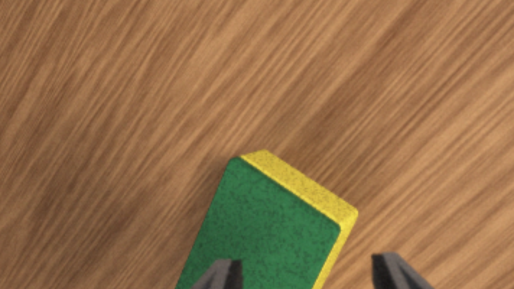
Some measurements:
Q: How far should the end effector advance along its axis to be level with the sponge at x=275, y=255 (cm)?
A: approx. 8.1 centimetres
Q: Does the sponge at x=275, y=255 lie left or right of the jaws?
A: left
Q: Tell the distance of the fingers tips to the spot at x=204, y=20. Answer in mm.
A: approx. 168 millimetres
